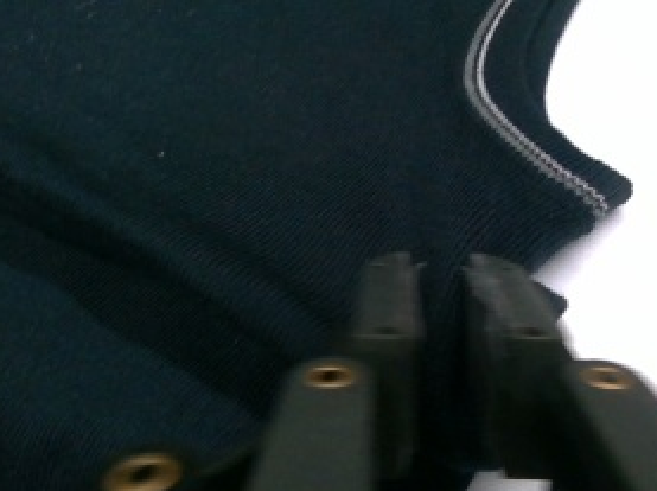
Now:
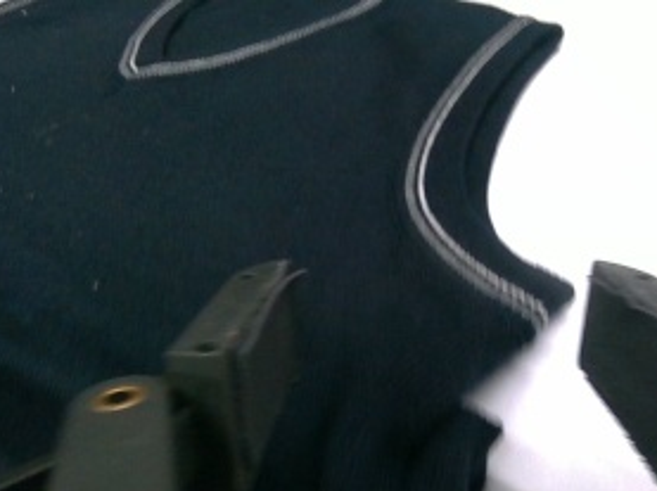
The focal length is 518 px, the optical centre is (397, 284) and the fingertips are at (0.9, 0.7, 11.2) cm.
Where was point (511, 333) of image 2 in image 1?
[573, 215]
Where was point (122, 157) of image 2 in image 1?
[171, 35]
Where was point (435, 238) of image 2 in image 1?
[496, 123]
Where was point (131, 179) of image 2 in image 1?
[182, 57]
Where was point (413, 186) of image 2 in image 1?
[472, 76]
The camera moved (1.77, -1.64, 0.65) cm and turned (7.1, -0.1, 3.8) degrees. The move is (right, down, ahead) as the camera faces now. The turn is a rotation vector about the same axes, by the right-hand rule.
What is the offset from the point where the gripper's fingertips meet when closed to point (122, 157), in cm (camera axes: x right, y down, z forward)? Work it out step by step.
Match in image 1: (171, 35)
Lens distortion: small
Without the rotation = (171, 35) rotated by (-7.1, 0.1, -3.8) degrees = (170, 124)
Disparity in x = 170 - 122 = 48 px
Pixels from centre = 170 - 397 = -227 px
Depth = (focal length * move right - pixels from centre * move ahead) / disparity = (518 * 1.77 - (-227) * 0.65) / 48 = (916.86 - (-147.55)) / 48 = 1064.41 / 48 = 22.2 cm
Right of the camera ≈ -12.0 cm
Down from the camera ≈ -5.4 cm
Offset = (right, down, depth) - fingertips = (-12.0, -5.4, 22.2) - (0.9, 0.7, 11.2) = (-12.9, -6.1, 11.0) cm
Between the fingers? no
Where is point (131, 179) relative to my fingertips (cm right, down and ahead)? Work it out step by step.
Match in image 1: (182, 57)
Lens distortion: small
Without the rotation = (182, 57) rotated by (-7.1, 0.1, -3.8) degrees = (180, 144)
Disparity in x = 180 - 131 = 49 px
Pixels from centre = 180 - 397 = -217 px
Depth = (focal length * move right - pixels from centre * move ahead) / disparity = (518 * 1.77 - (-217) * 0.65) / 49 = (916.86 - (-141.05)) / 49 = 1057.91 / 49 = 21.6 cm
Right of the camera = (x - centre x) * depth / focal length = (131 - 397) * 21.6 / 518 = -11.1 cm
Down from the camera = (y - centre y) * depth / focal length = (179 - 284) * 21.6 / 518 = -4.4 cm
Offset = (right, down, depth) - fingertips = (-11.1, -4.4, 21.6) - (0.9, 0.7, 11.2) = (-12.0, -5.1, 10.4) cm
Between the fingers? no
